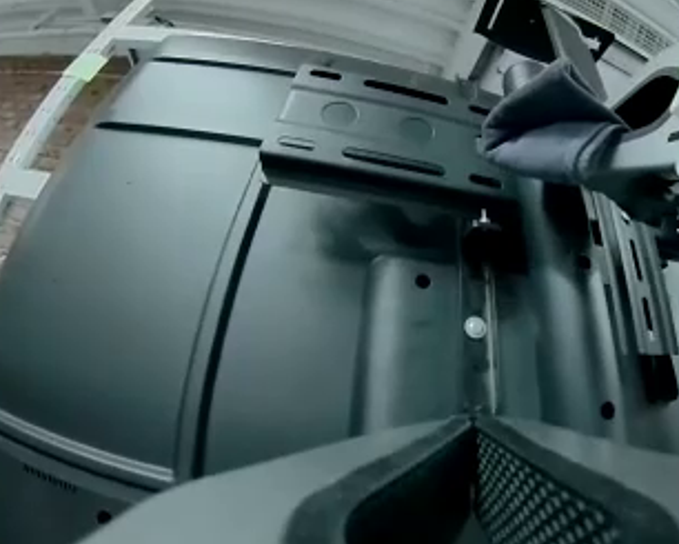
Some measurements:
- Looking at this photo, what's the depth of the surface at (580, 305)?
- ~0.160 m
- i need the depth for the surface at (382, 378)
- ~0.243 m
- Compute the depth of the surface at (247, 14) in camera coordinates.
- ~1.626 m
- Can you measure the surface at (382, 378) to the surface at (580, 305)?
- ~0.147 m
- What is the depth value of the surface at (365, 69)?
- ~0.472 m
